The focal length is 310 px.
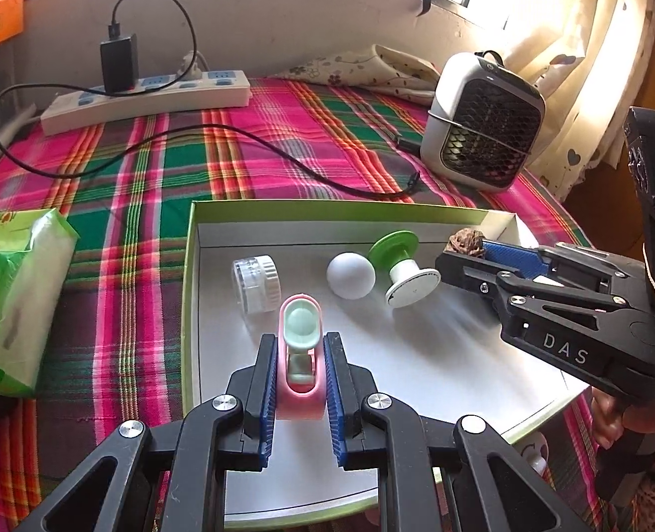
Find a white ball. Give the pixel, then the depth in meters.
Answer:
(350, 275), 0.157 meters

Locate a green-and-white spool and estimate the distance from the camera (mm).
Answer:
(404, 264), 160 mm

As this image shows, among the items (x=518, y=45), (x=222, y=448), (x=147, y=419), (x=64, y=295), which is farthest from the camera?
(x=518, y=45)

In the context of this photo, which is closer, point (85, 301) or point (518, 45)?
point (85, 301)

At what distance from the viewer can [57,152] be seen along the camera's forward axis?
0.200m

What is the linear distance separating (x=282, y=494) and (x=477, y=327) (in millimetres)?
150

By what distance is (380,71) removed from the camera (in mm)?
408

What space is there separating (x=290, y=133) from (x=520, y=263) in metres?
0.230

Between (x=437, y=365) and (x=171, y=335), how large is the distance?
0.459 feet

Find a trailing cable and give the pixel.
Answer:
(264,139)

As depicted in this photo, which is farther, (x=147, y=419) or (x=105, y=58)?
(x=105, y=58)

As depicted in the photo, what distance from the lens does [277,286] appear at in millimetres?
136

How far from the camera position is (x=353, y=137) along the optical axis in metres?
0.309

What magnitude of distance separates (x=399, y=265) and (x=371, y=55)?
40.8 cm

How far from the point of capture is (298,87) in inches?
15.13

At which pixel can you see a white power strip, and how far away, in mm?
(149, 100), 253 mm

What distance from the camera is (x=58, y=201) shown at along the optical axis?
0.163 meters

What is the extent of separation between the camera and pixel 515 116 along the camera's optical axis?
227mm

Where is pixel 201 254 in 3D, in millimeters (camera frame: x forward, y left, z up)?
(164, 71, 7)

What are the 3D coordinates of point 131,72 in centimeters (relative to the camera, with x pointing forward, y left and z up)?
(23.4, 20.7, 21.3)

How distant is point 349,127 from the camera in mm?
324

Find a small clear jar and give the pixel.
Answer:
[255,283]
